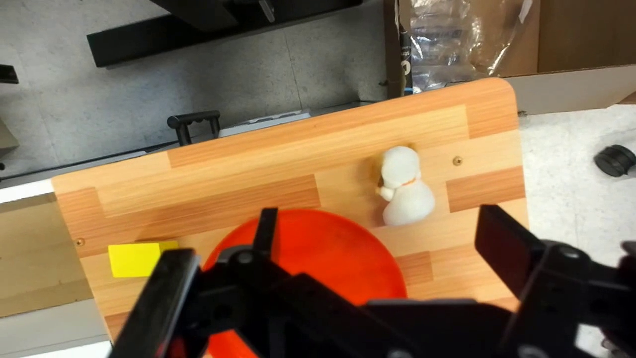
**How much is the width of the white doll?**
33mm.

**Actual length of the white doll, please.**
61mm.

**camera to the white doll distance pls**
283mm.

